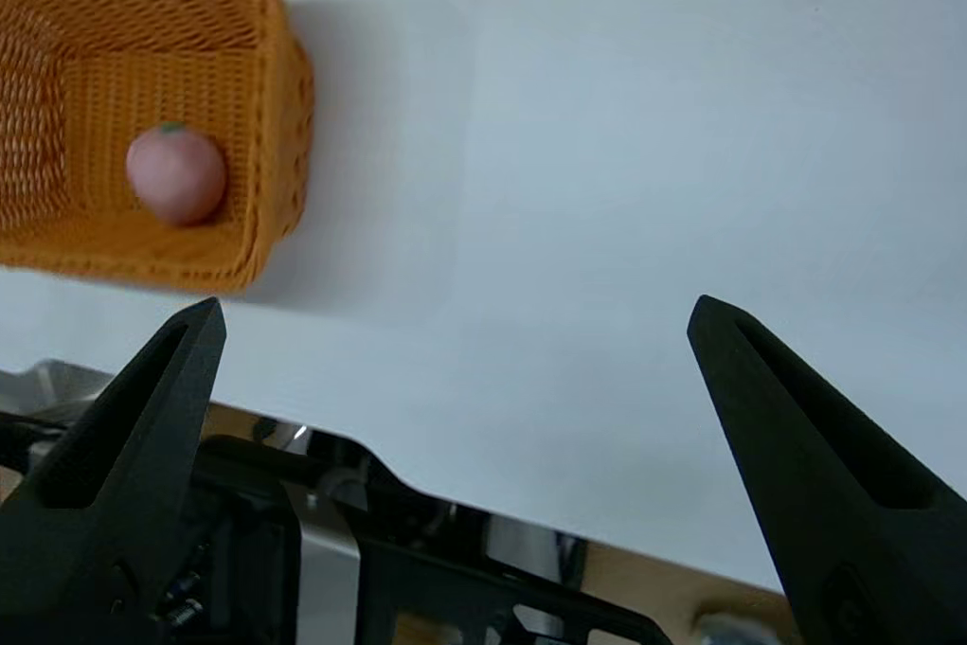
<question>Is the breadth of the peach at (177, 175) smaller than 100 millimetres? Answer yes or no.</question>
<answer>Yes</answer>
